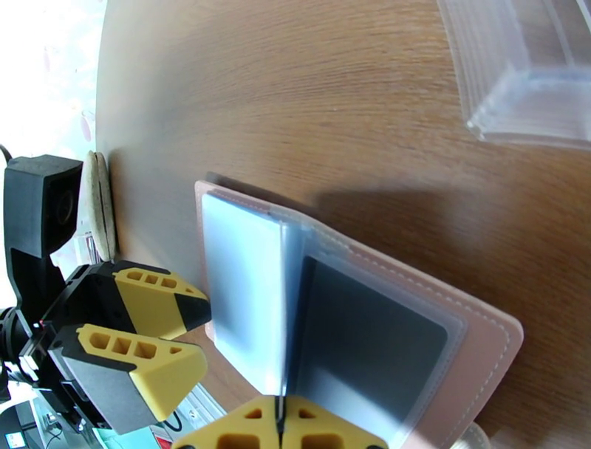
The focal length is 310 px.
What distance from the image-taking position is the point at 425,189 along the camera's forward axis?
77 millimetres

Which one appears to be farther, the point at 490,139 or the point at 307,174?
the point at 307,174

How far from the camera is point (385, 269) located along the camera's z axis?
0.267ft

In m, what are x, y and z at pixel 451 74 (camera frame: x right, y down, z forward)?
(0.041, -0.043, 0.061)

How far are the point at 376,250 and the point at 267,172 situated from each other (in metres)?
0.06

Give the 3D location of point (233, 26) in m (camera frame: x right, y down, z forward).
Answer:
(-0.026, -0.103, 0.116)

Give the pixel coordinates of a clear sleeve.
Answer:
(369,347)

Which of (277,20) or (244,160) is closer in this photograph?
(277,20)

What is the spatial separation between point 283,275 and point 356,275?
2.9 centimetres

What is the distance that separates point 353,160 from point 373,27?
44mm

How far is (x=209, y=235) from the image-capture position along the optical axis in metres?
0.15

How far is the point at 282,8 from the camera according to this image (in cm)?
9.3

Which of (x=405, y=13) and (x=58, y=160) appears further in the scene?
(x=58, y=160)

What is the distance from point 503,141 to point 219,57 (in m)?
0.13

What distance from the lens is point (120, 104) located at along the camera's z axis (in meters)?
0.28

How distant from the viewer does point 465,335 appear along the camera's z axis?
65mm

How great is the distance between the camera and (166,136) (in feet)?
0.63

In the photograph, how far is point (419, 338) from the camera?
0.07m
